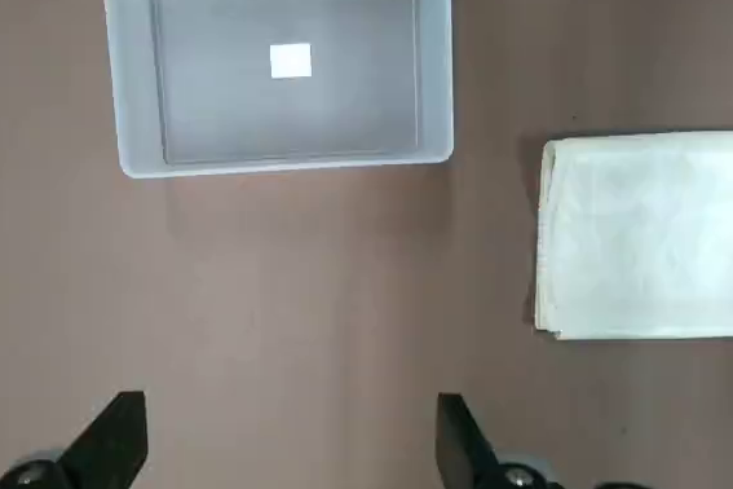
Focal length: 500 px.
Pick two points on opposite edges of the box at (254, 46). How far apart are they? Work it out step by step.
Physical size ≈ 32.7 cm
Opposite edges: (110, 49), (450, 44)
Size in the image = √((450 − 110)² + (49 − 44)²) = 340 px
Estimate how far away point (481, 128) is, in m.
0.577
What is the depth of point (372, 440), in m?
0.626
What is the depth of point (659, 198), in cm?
56.9
